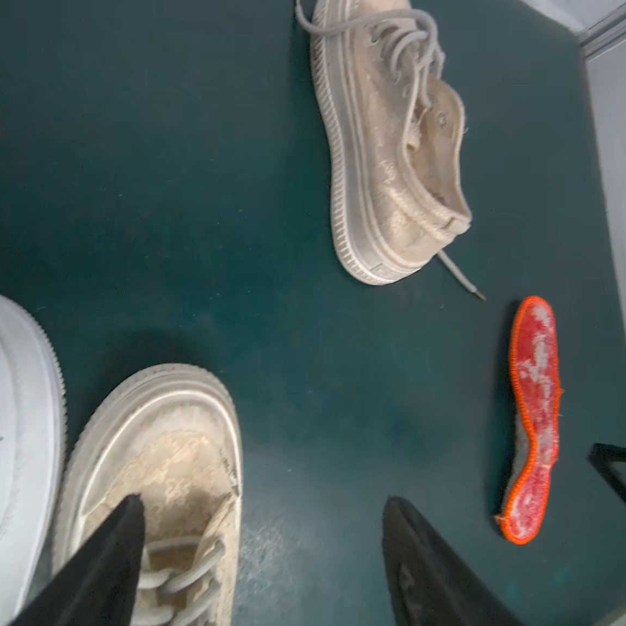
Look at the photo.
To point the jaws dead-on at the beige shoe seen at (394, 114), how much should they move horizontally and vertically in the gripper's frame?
Go 9.0 centimeters to the right and 9.3 centimeters up.

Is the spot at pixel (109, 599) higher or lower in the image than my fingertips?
The spot at pixel (109, 599) is lower in the image.

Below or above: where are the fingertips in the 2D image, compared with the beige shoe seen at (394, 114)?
In the 2D image, the fingertips are below the beige shoe seen at (394, 114).

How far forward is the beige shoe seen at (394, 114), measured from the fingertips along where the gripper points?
It's 22.6 centimeters.

